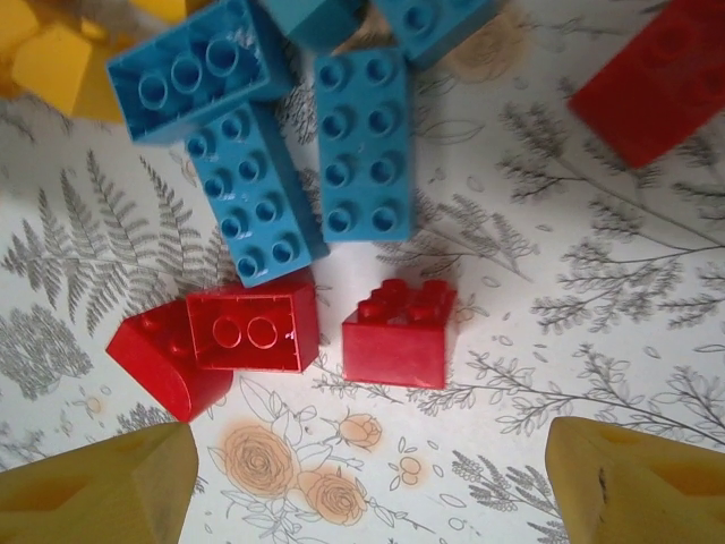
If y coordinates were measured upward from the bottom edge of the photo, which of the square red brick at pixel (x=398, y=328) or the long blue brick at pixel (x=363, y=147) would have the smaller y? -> the square red brick
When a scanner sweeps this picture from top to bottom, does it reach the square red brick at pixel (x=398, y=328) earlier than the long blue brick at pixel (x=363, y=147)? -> no
